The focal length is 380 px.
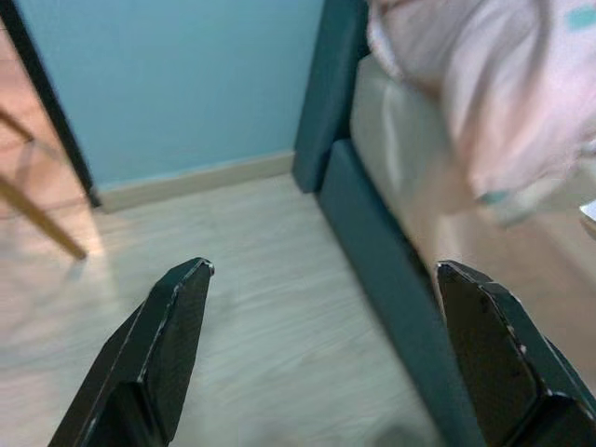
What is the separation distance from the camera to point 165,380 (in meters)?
0.074

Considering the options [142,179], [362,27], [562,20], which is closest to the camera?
[562,20]

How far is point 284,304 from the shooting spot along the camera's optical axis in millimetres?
762

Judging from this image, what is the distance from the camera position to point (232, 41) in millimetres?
608

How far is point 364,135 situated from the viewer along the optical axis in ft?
2.040

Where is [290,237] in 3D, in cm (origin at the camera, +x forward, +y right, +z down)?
(83.8, -1.8, 3.7)

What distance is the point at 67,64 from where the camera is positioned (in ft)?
1.803

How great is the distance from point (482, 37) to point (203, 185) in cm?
63.5

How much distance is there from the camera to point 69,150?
26.37 inches

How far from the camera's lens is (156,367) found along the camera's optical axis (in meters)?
0.071

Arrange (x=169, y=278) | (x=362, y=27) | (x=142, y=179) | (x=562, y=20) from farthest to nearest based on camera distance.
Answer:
(x=142, y=179), (x=362, y=27), (x=562, y=20), (x=169, y=278)

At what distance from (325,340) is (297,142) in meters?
0.428

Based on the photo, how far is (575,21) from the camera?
0.313m

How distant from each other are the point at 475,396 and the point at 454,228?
386mm

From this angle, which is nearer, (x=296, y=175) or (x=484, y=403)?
(x=484, y=403)

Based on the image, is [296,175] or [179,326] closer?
[179,326]

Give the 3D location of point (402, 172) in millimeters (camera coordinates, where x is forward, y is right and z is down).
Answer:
(526, 145, -67)

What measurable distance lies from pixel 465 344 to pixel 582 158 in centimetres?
31.8

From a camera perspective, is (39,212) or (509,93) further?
(39,212)

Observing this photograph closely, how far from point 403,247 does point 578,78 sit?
340mm

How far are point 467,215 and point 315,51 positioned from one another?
1.386ft

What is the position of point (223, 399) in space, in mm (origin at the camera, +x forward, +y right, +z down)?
(637, -125, 301)

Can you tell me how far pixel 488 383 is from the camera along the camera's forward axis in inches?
3.14
